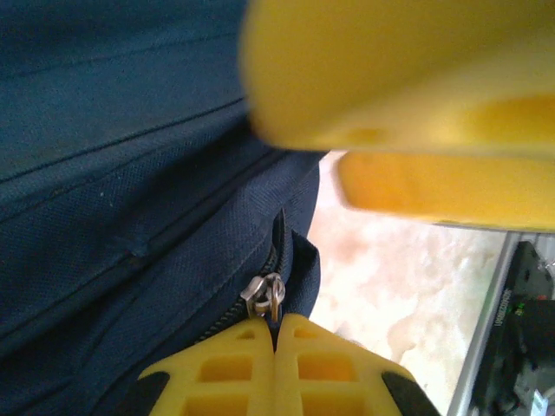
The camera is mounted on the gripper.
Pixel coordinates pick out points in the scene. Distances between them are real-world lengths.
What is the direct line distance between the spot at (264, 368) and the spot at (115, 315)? 46 millimetres
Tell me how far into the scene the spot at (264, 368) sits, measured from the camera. 65 millimetres
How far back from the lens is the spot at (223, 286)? 88 millimetres
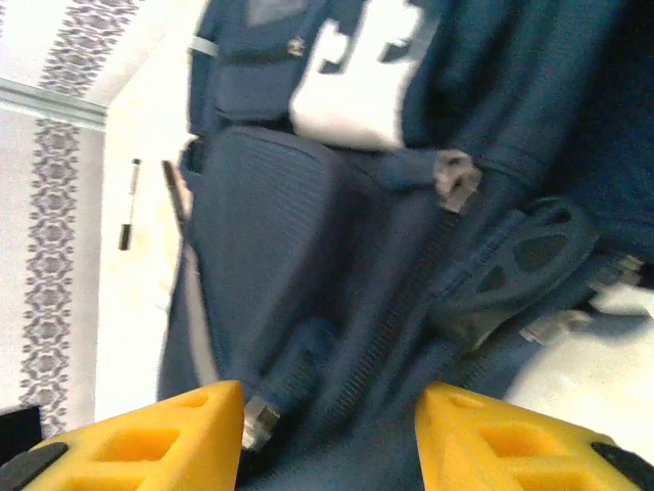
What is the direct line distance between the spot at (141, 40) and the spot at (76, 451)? 666 millimetres
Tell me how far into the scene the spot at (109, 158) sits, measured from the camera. 732 millimetres
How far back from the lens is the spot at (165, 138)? 536 millimetres
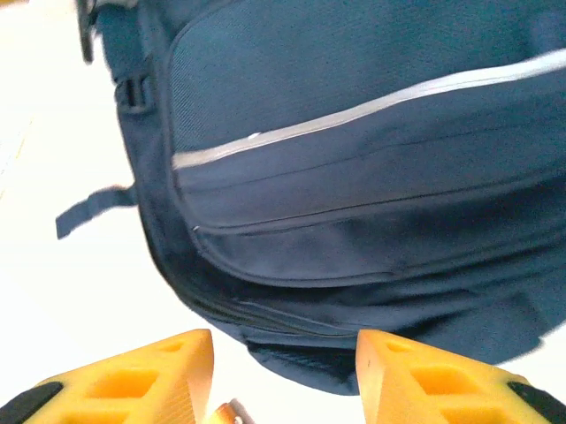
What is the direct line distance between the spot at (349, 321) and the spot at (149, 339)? 189 millimetres
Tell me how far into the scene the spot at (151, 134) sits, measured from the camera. 263 millimetres
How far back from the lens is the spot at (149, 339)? 288 millimetres
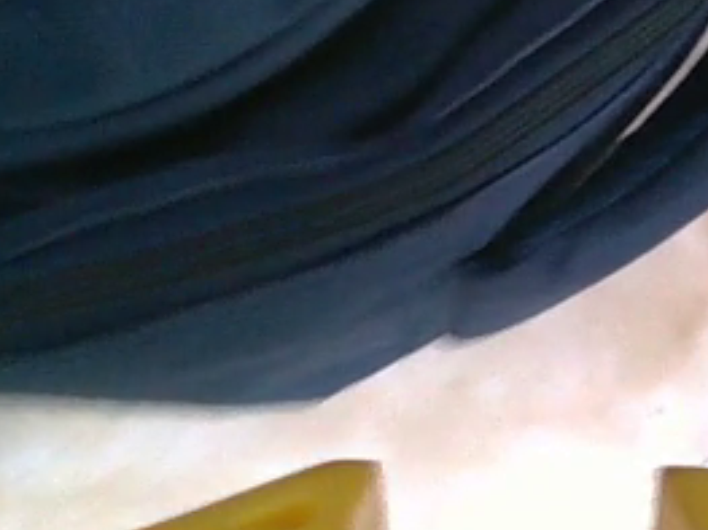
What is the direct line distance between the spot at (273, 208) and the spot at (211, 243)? 9 millimetres
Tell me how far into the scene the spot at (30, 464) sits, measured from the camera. 185 millimetres
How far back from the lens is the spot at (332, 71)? 156 millimetres
